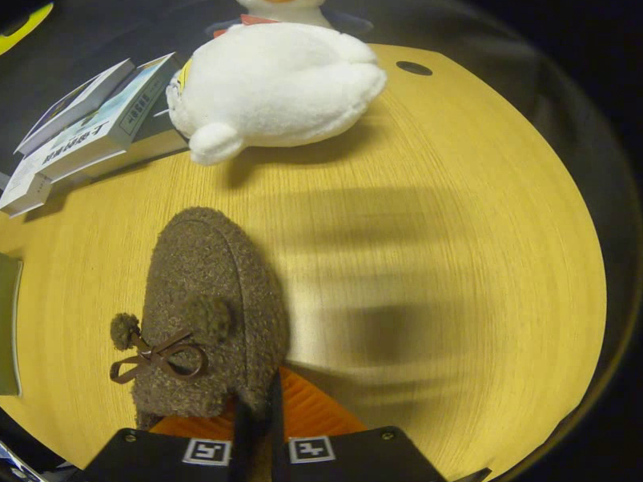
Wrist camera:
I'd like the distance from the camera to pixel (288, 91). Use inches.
6.0 inches.
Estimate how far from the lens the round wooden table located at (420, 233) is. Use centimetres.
That's 20.0 centimetres.
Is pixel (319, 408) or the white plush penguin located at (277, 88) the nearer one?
Pixel (319, 408) is closer.
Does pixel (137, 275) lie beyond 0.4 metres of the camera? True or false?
False
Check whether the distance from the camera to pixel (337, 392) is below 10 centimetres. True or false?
False
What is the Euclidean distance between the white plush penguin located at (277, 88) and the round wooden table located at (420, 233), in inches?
approx 6.3 inches
